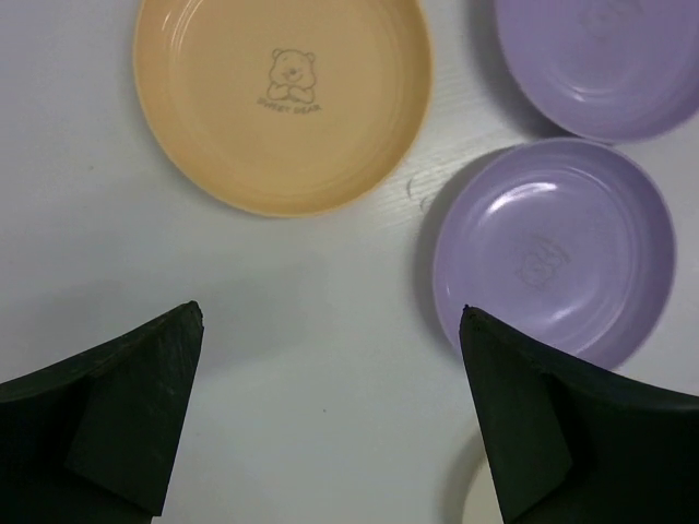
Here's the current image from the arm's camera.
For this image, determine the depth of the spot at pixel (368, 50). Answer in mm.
Estimated at 307 millimetres.
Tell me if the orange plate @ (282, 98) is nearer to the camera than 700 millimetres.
yes
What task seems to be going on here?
Picking up or sorting dishes
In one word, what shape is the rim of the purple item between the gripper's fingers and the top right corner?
Round
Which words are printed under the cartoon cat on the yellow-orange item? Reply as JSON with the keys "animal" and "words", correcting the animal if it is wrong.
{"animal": "bear, not a cat", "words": "SWEET BEAR"}
